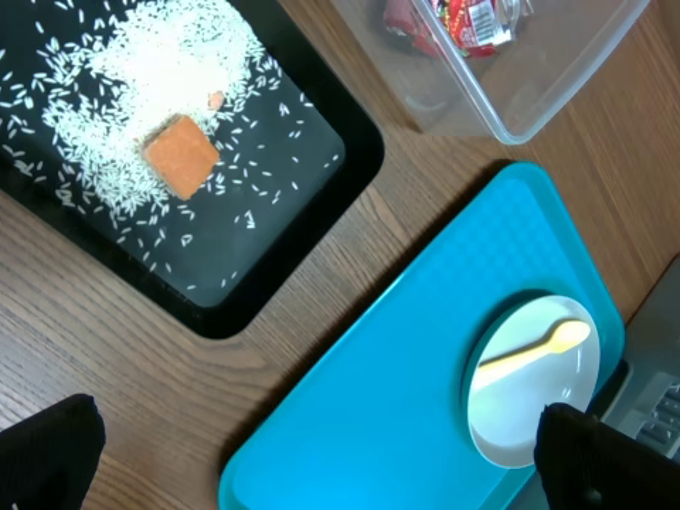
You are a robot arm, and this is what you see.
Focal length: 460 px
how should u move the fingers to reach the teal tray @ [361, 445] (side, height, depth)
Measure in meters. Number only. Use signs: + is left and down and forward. [-0.038, 0.264, 0.227]
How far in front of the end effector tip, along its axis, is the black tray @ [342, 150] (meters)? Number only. 0.281
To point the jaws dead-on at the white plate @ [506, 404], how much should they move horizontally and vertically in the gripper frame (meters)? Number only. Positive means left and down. [-0.194, 0.277]
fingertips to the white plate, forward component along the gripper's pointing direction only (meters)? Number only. 0.291
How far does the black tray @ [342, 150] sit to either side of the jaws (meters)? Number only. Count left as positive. -0.017
